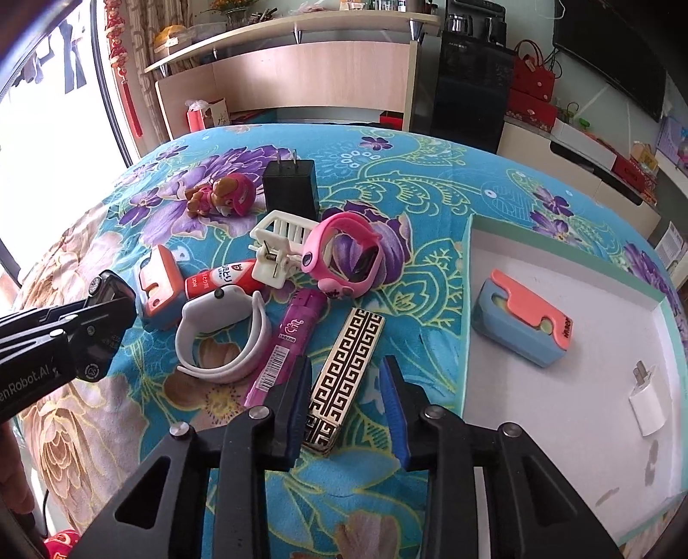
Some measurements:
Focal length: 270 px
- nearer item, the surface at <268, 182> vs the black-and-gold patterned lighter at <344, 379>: The black-and-gold patterned lighter at <344, 379>
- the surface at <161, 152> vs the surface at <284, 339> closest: The surface at <284, 339>
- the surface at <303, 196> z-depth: 0.191 metres
